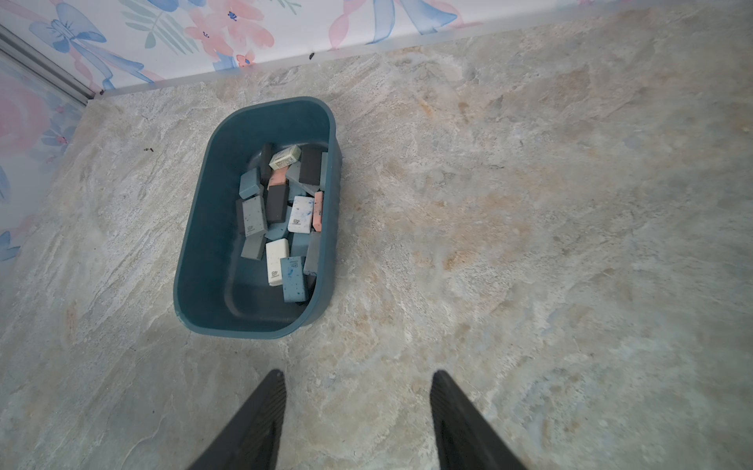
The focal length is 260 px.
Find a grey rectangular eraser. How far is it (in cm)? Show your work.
Pixel: (310, 253)
Opposite edges: (310, 274), (314, 231)
Apparent size = sqrt((314 - 310)^2 + (274 - 231)^2) = 43 px
Physical size: about 4.5 cm
Depth = focal length * physical size / apparent size = 260 * 4.5 / 43 = 27.2 cm
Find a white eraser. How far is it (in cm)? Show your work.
Pixel: (299, 226)
Opposite edges: (298, 232), (304, 196)
Apparent size = sqrt((304 - 298)^2 + (232 - 196)^2) = 36 px
Physical size: about 4.5 cm
Depth = focal length * physical size / apparent size = 260 * 4.5 / 36 = 32.5 cm
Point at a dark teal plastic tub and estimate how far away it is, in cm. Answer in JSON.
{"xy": [228, 304], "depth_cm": 31.4}
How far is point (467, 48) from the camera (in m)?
0.35
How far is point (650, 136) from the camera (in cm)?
25.9
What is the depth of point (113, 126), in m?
0.50
